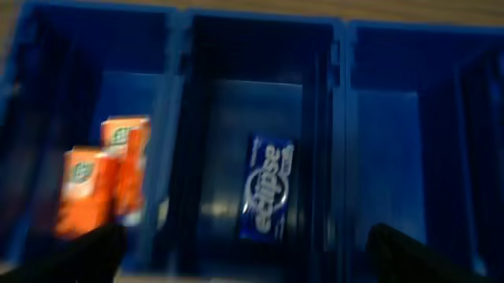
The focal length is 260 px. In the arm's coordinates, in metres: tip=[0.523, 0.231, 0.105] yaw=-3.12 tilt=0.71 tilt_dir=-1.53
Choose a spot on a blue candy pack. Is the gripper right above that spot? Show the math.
Blue candy pack: pixel (268, 186)
Going straight down, the gripper lands at: (253, 213)
Error right in the image ≈ 0.009 m
Error up in the image ≈ 0.019 m
Image right, in the arm's axes = (cos(yaw), sin(yaw)) = (cos(-3.12), sin(-3.12)) = (-1.000, -0.022)
Image up, in the arm's axes = (-sin(yaw), cos(yaw)) = (0.022, -1.000)
Move = error right × image right + error up × image up = 0.009 × (-1.000, -0.022) + 0.019 × (0.022, -1.000) = (-0.009, -0.019) m
New position = tip + move = (0.523, 0.231) + (-0.009, -0.019) = (0.514, 0.212) m
Length of the move = √((-0.009)² + (-0.019)²) = 0.021 m
Lined up (within 0.02 m)? 0.021 ≥ 0.02, so no
